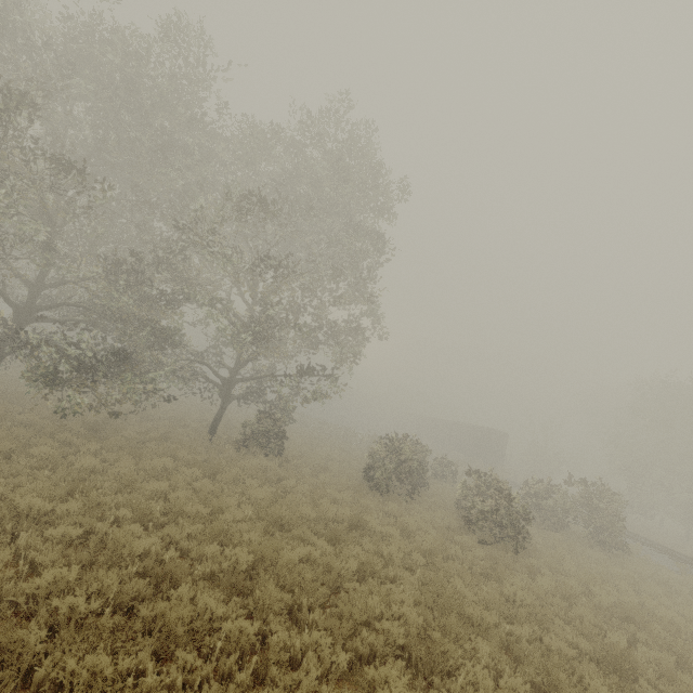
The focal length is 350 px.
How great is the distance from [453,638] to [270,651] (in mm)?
3759

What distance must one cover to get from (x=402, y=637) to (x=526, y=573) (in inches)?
297

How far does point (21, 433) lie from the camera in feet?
35.0

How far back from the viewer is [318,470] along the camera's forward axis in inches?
695

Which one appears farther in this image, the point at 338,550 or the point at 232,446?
the point at 232,446

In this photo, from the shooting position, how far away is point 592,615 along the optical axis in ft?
27.9

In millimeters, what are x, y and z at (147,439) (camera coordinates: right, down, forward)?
(-8436, 3931, 14711)

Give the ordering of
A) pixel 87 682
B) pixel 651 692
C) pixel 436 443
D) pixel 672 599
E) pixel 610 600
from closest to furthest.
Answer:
pixel 87 682
pixel 651 692
pixel 610 600
pixel 672 599
pixel 436 443

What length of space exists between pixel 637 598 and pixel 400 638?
10134 mm

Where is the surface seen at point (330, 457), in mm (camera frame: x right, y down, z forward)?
(-979, 6922, 21609)

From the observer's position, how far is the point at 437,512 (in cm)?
1489

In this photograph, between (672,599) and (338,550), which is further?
(672,599)

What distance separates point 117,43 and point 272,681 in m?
19.7

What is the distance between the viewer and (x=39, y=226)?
11.2 metres

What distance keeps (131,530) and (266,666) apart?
425 cm

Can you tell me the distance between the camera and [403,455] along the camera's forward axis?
669 inches

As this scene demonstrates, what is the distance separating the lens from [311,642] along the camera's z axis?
539 centimetres

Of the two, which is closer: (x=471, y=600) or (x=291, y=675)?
(x=291, y=675)

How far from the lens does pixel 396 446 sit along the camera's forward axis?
1719 cm

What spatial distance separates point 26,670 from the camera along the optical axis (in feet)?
13.2

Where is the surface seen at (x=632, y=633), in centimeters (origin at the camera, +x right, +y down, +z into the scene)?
(732, 734, 885)

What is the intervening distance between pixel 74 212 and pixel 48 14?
269 inches

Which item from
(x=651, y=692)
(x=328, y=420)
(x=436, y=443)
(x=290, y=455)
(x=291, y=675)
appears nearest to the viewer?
(x=291, y=675)
